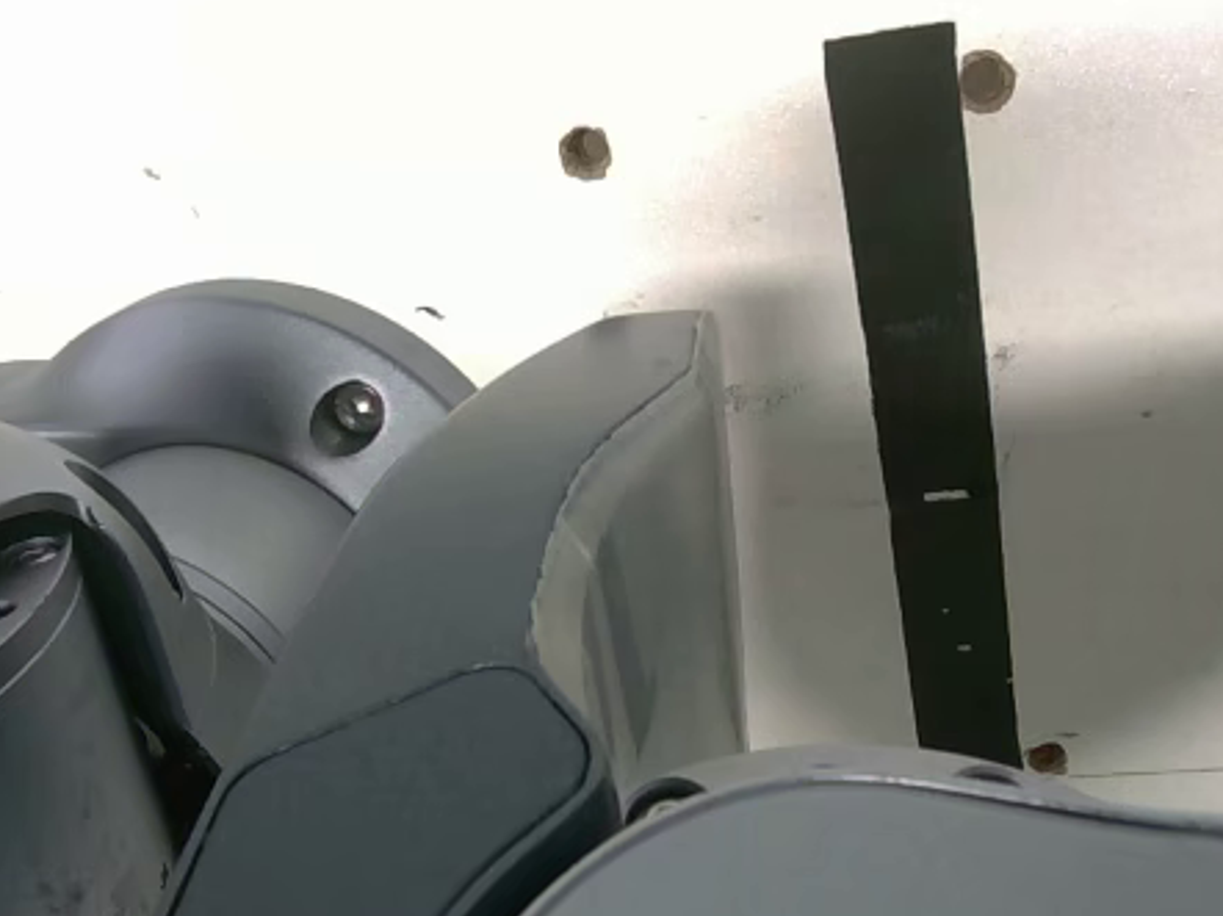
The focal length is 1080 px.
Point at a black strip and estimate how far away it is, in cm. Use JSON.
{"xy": [889, 81], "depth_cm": 16.7}
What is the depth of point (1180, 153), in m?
0.17
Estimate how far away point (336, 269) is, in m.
0.19
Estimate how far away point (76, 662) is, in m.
0.11
